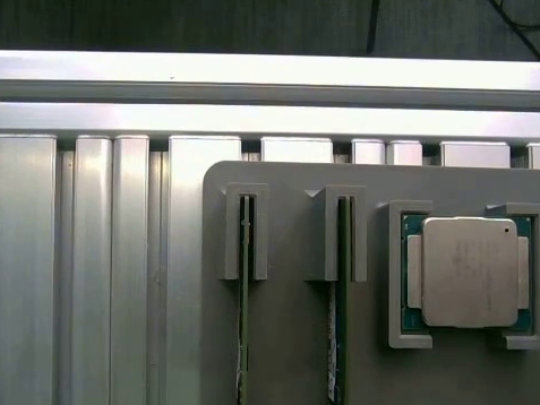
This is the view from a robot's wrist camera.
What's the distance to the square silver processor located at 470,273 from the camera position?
17.2cm.
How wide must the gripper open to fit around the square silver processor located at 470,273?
3.8cm.
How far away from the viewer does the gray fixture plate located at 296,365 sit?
18.2cm.
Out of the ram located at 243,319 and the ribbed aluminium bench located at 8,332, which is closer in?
The ram.
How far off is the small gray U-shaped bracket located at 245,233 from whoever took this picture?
16.2cm.
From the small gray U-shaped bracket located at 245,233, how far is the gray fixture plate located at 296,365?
6.0cm.
